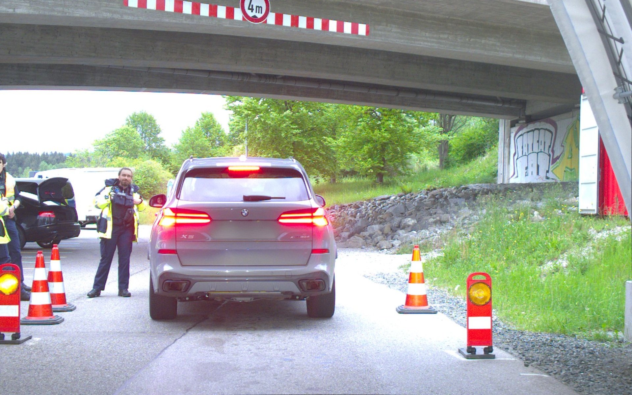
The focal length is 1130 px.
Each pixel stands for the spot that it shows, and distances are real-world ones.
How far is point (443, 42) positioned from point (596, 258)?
11.2 meters

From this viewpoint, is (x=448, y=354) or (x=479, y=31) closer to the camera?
(x=448, y=354)

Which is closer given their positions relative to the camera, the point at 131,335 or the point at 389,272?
the point at 131,335

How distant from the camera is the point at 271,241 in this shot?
11271 mm

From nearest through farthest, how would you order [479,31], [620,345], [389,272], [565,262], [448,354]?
[448,354], [620,345], [565,262], [389,272], [479,31]

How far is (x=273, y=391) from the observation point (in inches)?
319

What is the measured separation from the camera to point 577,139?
123ft

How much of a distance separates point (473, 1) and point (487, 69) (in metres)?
8.75

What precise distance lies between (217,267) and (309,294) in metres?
0.99

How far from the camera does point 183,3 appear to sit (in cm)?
2298

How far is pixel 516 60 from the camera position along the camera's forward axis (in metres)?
28.4

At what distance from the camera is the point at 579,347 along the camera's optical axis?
34.6ft

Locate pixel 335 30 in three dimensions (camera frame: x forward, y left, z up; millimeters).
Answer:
(24983, -482, 3580)

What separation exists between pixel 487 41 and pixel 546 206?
420cm

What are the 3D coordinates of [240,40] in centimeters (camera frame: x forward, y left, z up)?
(2950, 192, 397)

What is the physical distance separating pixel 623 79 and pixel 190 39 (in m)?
19.0

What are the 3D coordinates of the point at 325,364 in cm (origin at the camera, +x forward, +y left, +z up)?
(930, -9, -140)

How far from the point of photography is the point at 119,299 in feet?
47.2

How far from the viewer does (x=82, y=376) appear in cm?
864

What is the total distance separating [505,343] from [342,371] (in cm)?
240

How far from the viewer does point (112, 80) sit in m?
33.1

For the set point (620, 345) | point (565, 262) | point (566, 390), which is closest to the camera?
point (566, 390)

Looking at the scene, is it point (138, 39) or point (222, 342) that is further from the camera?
point (138, 39)
